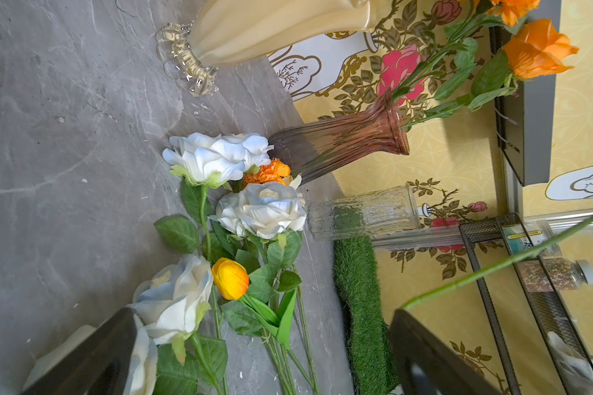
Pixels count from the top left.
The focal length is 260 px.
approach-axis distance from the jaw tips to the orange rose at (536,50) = 28.1 centimetres
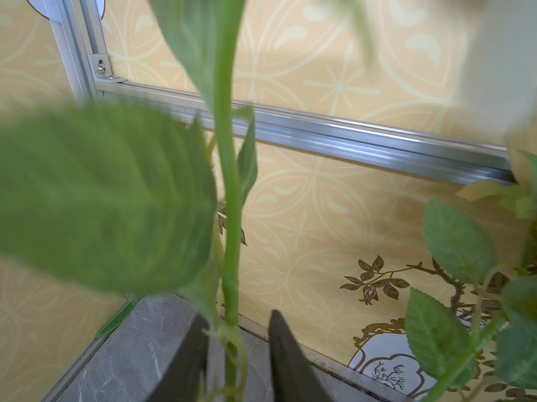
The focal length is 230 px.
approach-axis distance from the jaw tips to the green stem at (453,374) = 1.2 centimetres
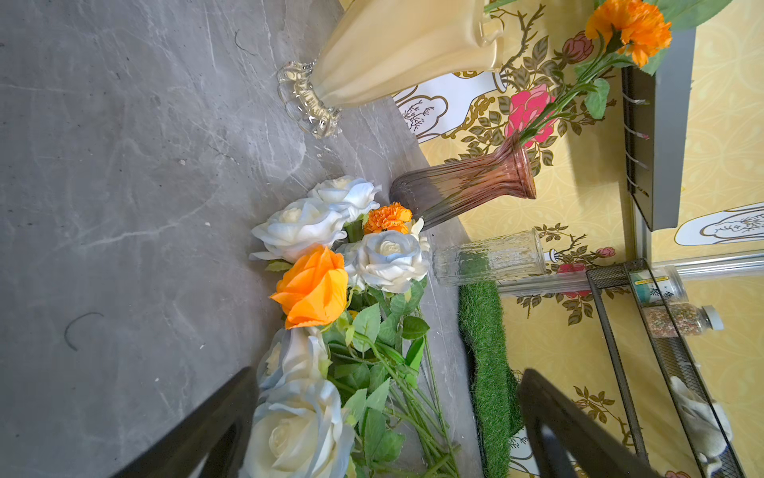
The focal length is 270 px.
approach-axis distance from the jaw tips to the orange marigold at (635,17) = 24.5 centimetres
